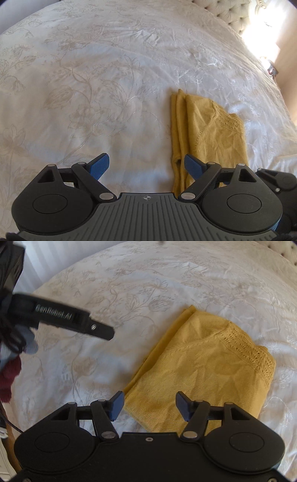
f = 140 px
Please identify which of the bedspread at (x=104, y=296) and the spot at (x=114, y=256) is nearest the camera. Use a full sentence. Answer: Comparing how far the bedspread at (x=104, y=296) and the spot at (x=114, y=256) are from the camera, the nearer is the bedspread at (x=104, y=296).
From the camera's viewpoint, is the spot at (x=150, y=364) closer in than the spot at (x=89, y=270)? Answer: Yep.
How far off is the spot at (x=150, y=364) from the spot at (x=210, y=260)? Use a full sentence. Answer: Going straight from the spot at (x=210, y=260) to the spot at (x=150, y=364) covers 0.550 m.
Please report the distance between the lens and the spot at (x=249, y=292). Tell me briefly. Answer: The spot at (x=249, y=292) is at a depth of 0.307 m.
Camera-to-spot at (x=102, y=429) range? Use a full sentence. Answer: Along the camera's viewing axis, the spot at (x=102, y=429) is 0.060 m out.
